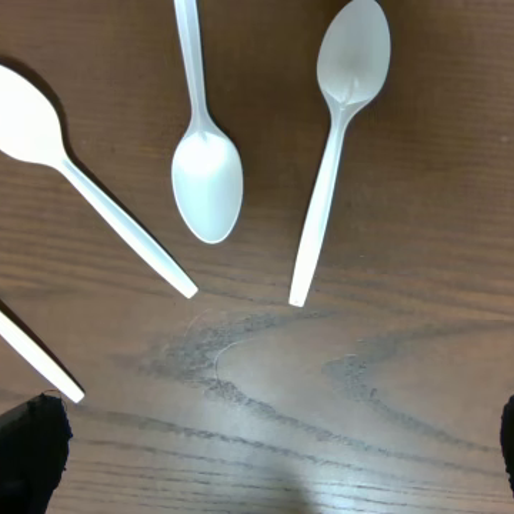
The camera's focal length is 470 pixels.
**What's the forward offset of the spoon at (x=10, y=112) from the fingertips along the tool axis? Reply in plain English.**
18.4 cm.

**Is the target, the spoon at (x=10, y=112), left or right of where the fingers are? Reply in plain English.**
Hmm, left.

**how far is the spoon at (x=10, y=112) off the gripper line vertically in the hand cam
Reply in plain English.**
Go 3.4 cm up.

